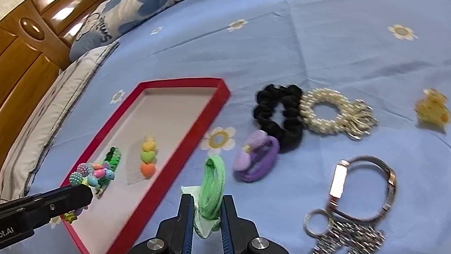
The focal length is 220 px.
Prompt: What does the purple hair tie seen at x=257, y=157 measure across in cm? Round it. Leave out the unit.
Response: 4

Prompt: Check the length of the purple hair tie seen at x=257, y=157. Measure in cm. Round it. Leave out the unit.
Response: 5

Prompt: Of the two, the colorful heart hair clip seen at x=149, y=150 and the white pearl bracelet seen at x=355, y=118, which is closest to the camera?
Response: white pearl bracelet

